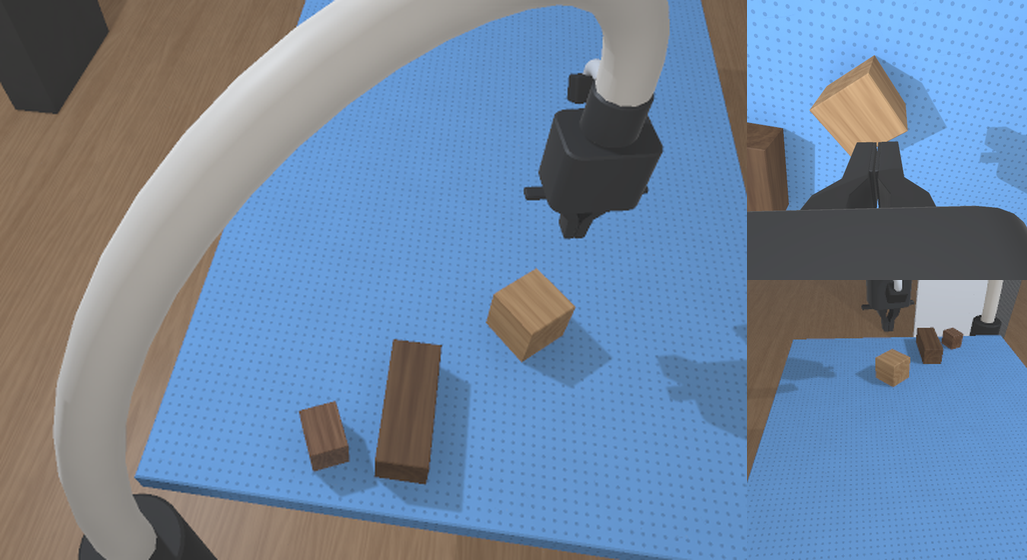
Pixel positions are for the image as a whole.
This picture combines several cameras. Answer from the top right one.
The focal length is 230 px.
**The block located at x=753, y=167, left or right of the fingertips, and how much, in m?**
left by 0.136 meters

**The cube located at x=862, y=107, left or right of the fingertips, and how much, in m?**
left by 0.019 meters

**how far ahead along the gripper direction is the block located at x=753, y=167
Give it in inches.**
3.8 inches

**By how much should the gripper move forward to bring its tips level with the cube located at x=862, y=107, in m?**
0.082 meters

